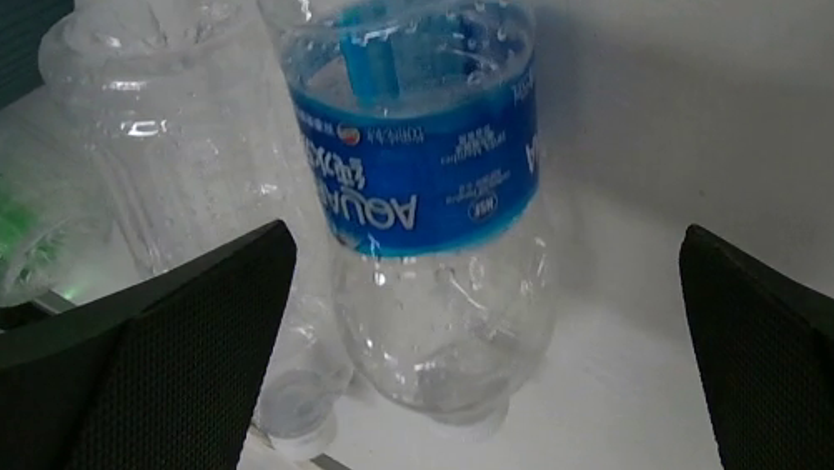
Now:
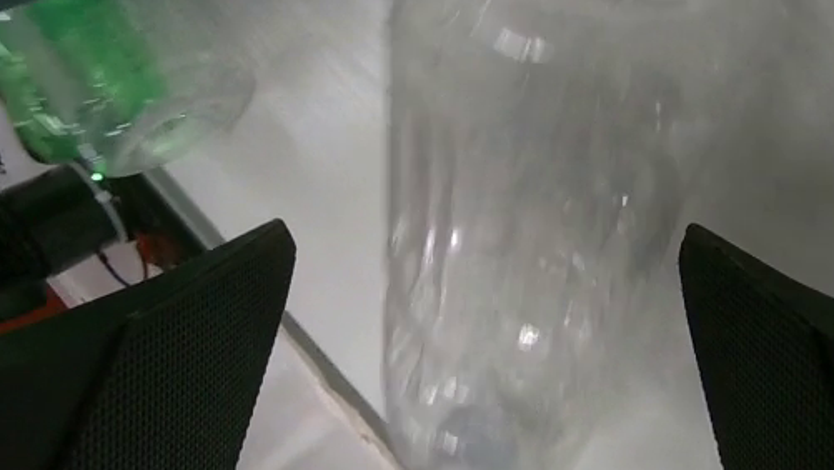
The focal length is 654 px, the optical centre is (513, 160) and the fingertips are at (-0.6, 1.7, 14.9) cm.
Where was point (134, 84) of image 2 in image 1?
[0, 220]
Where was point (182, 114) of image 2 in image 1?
[56, 233]
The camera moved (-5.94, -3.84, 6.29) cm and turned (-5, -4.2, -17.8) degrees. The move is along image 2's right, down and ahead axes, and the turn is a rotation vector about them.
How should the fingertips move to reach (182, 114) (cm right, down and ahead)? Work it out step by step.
Match in image 1: (56, 233)
Lens distortion: small
Corrected for the turn = (56, 233) rotated by (5, 4.2, 17.8) degrees = (130, 45)
Shift in y = 45 - 114 = -69 px
Pixels from centre = 45 - 160 = -115 px
Depth = (focal length * move down - pixels from centre * move ahead) / shift = (654 * (-3.84) - (-115) * 6.29) / (-69) = (-2511.36 - (-723.35)) / (-69) = -1788.01 / (-69) = 25.9 cm
Right of the camera = (x - centre x) * depth / focal length = (182 - 513) * 25.9 / 654 = -13.1 cm
Down from the camera = (y - centre y) * depth / focal length = (114 - 160) * 25.9 / 654 = -1.8 cm
From the fingertips = (right, down, depth) - fingertips = (-13.1, -1.8, 25.9) - (-0.6, 1.7, 14.9) = (-12.5, -3.5, 11.0) cm
Between the fingers? no
